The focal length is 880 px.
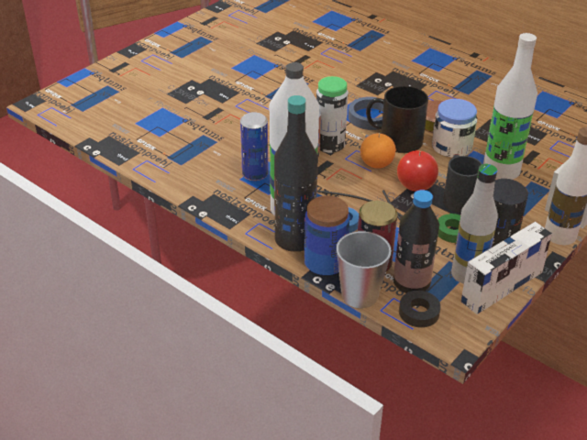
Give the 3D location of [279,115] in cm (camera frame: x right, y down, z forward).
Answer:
(-2.5, -18.0, 152.3)

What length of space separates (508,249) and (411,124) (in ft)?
1.39

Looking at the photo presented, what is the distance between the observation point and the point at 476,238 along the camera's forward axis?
1471 millimetres

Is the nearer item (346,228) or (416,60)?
(346,228)

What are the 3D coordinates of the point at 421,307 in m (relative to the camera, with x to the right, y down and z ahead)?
(0.218, 0.149, 1.498)

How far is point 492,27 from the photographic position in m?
2.10

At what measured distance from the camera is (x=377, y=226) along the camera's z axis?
1483mm

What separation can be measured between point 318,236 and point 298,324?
120.9 centimetres

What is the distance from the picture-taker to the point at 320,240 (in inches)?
59.02

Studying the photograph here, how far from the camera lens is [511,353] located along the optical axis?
2586 millimetres

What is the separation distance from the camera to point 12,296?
1725mm

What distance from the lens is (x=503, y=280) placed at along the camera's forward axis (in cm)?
148.3

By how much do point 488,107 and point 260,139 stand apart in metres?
0.58

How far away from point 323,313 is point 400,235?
4.161ft

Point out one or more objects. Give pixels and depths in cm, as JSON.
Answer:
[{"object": "box", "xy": [505, 268], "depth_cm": 146.1}]

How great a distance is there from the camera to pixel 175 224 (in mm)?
3021

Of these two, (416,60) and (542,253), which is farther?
(416,60)
